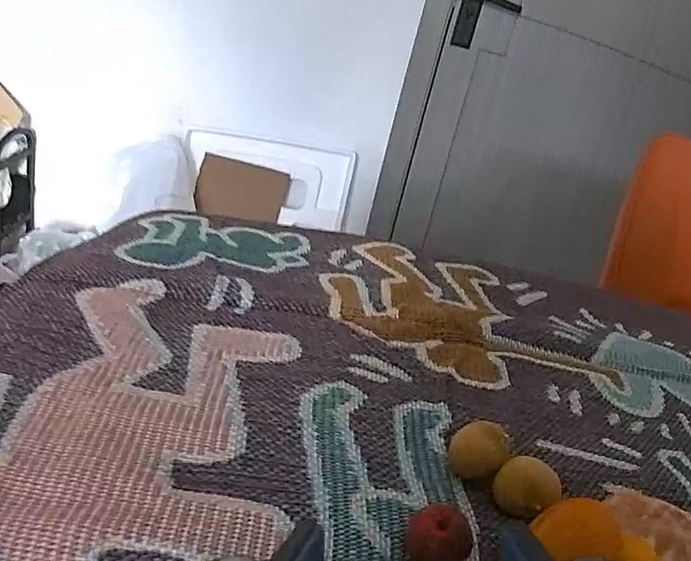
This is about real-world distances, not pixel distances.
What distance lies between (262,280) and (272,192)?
1.319 meters

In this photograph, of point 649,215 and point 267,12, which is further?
point 267,12

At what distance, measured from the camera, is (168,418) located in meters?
0.256

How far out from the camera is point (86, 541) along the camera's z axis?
7.26 inches

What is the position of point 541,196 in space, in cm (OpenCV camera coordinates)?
(55.6, -25.3, 171.8)

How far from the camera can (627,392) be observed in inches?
14.06

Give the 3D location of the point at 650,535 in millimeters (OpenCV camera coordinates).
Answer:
(128, 105, 221)

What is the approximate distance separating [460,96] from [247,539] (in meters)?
1.572

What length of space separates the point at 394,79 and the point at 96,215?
2.893 feet

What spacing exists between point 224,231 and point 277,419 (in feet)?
0.733

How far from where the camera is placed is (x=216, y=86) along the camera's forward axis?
161.7 cm

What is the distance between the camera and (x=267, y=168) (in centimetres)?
166.3

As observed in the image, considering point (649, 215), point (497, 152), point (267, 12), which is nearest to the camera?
point (649, 215)

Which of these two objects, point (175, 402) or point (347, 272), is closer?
point (175, 402)

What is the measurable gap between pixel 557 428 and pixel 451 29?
145.2cm

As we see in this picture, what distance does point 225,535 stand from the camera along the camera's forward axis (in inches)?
7.88

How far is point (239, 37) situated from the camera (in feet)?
5.127

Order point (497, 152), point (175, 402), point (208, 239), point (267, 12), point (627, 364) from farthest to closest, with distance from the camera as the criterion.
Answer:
point (497, 152) > point (267, 12) > point (208, 239) > point (627, 364) > point (175, 402)

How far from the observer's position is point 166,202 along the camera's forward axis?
152.0 cm

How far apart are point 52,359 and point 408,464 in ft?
0.579

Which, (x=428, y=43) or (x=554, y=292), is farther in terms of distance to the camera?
(x=428, y=43)

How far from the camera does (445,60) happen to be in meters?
1.576

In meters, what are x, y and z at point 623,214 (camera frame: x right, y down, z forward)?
(0.331, -0.089, 0.694)
